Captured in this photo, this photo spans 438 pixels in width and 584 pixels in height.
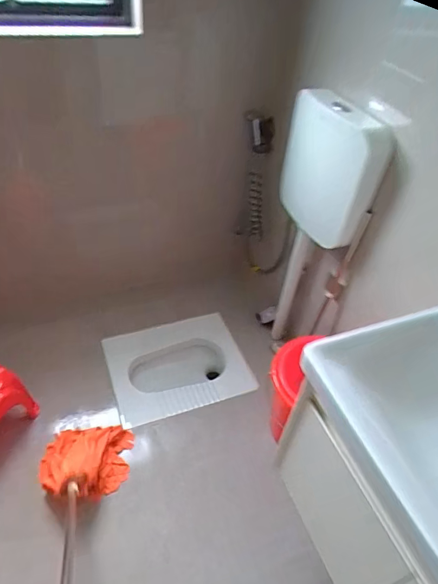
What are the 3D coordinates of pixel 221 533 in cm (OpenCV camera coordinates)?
(0.8, 75.5, 131.4)

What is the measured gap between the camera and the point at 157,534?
1320 mm

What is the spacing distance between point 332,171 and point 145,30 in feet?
2.641

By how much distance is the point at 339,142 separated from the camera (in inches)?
50.53

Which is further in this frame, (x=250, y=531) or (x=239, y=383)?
(x=239, y=383)

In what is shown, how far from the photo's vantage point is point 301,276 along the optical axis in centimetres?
172.8

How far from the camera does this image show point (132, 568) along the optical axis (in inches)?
49.54

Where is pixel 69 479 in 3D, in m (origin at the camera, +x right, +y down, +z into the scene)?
(-0.461, 0.579, 1.300)

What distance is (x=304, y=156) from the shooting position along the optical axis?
138.5 centimetres

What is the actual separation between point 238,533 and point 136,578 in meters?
0.326

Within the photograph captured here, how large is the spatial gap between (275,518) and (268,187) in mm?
1238

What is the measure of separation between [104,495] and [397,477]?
977mm

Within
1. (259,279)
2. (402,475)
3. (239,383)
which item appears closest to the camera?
(402,475)

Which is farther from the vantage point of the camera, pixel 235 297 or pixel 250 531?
pixel 235 297

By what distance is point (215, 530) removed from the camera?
132.1cm

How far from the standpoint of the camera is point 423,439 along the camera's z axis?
2.770 feet

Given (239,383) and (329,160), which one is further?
(239,383)

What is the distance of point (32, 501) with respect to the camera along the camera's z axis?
1360 millimetres

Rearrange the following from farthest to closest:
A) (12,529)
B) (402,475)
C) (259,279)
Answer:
1. (259,279)
2. (12,529)
3. (402,475)

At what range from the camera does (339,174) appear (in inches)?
51.33

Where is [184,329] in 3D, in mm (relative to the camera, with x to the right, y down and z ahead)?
(-159, 171, 1941)

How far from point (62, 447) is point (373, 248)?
1.241m

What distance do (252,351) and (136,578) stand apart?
101.4 cm
